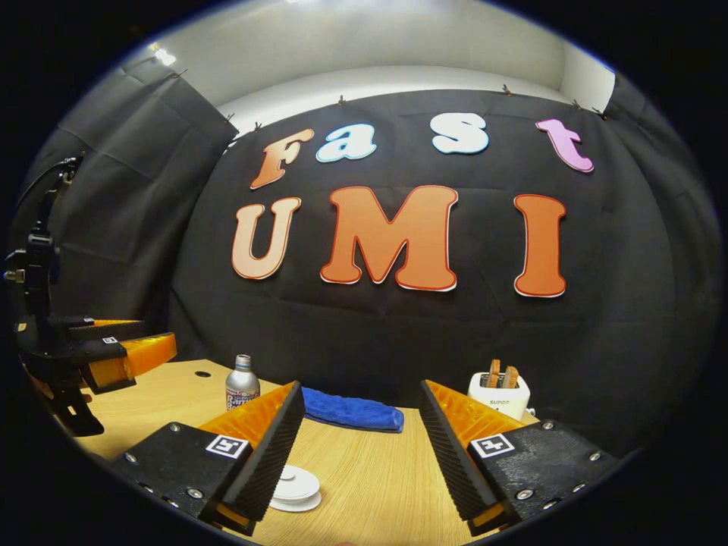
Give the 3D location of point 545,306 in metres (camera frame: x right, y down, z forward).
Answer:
(0.412, 0.083, 0.430)

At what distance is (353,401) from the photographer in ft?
1.74

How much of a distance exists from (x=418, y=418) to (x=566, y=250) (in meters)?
0.58

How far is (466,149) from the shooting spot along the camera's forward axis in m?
0.59

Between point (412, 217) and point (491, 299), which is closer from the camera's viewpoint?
point (491, 299)

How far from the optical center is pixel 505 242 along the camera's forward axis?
1.608ft

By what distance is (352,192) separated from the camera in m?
0.67

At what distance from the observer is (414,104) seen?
2.438 ft

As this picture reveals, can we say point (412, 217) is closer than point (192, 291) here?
Yes

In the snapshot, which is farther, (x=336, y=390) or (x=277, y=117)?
(x=277, y=117)

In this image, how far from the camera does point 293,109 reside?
45.06 inches

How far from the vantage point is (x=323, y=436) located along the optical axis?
0.38m

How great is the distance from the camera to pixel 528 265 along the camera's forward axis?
0.46 m

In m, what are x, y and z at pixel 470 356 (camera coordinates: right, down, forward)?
(0.245, 0.216, 0.484)

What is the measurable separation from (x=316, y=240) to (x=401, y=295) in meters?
0.30

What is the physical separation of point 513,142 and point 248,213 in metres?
0.97

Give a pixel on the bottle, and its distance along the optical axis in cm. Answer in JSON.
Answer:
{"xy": [241, 384], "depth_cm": 31.0}

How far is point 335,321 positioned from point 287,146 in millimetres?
889
